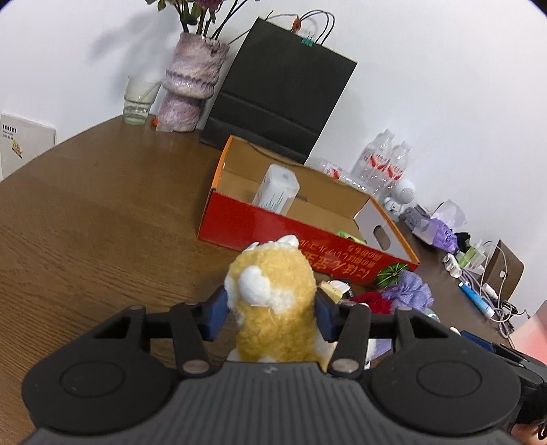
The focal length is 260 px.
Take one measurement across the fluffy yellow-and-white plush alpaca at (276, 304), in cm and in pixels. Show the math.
Physical span ~ 4.4 cm
Endpoints: (230, 309), (314, 301)
Apparent span = sqrt((314 - 230)**2 + (309 - 301)**2) = 84 px
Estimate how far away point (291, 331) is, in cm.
12.0
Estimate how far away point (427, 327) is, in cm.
7.8
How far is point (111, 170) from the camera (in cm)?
33.6
